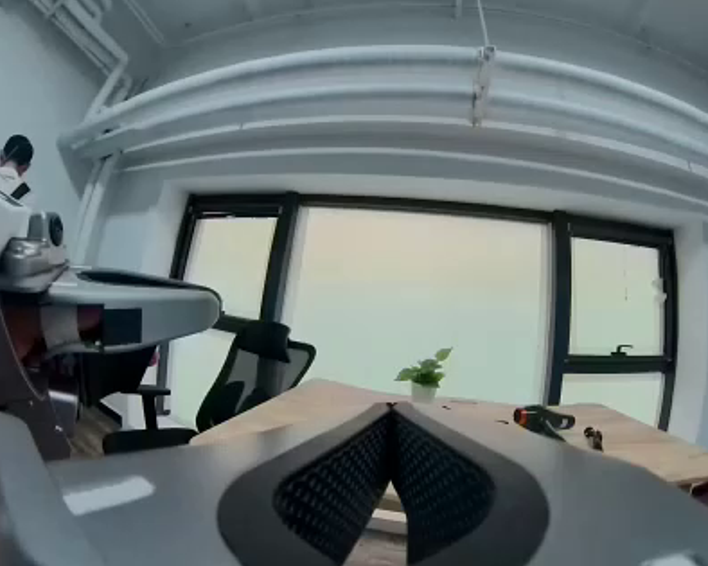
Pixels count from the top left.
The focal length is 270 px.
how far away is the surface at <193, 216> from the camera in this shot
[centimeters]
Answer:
roughly 194.8 centimeters
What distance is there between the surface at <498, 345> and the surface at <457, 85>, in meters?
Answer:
roughly 1.331 meters
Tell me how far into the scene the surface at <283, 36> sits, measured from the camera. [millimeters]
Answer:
roughly 1271 millimeters
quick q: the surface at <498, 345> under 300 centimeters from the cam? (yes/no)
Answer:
yes
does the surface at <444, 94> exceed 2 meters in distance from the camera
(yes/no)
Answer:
no
